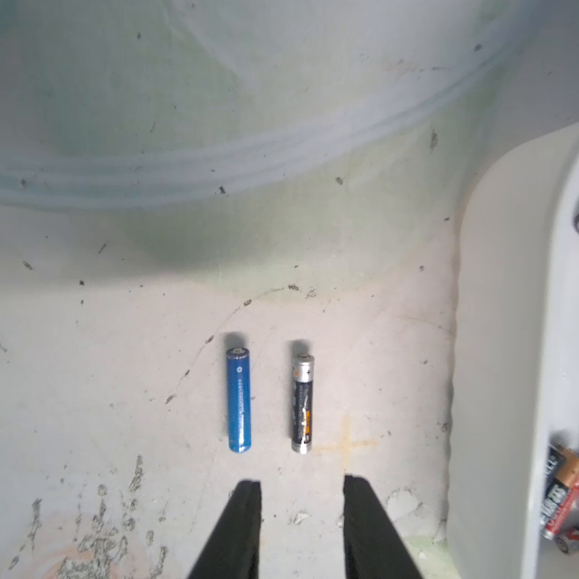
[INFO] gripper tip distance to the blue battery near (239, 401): 0.07 m
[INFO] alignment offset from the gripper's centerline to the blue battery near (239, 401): 0.03 m left and 0.03 m down
